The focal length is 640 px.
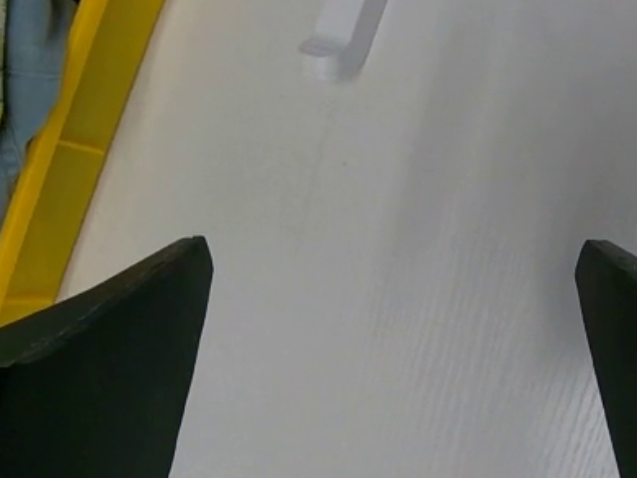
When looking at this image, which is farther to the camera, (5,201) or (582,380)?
(5,201)

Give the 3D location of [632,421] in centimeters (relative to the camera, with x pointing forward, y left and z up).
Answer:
(11.7, -5.8, -3.4)

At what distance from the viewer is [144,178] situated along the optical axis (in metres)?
0.483

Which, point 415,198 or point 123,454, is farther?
point 415,198

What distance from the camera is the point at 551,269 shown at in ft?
0.999

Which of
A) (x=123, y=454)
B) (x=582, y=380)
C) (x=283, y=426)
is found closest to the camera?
(x=123, y=454)

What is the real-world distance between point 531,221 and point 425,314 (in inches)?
2.84

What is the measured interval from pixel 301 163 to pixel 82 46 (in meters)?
0.184

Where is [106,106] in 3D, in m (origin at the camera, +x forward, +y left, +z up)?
(0.494, 0.153, 0.098)

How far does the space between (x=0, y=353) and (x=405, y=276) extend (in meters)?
0.270

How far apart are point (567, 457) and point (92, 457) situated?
243 millimetres

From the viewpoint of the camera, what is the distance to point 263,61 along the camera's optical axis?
0.433 metres

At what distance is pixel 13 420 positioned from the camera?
0.280ft

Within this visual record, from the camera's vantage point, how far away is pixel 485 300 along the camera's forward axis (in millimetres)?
321

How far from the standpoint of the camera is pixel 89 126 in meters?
0.490

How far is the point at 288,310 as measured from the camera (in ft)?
1.266

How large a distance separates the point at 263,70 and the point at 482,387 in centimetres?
24.5

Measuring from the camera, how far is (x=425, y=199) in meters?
0.347

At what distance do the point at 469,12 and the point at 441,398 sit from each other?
0.681 ft

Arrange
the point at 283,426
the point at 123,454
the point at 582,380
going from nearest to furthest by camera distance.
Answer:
the point at 123,454, the point at 582,380, the point at 283,426

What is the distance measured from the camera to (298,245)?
389 millimetres

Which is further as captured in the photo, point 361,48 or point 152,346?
point 361,48

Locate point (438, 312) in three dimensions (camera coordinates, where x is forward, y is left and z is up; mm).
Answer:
(334, -60, -36)
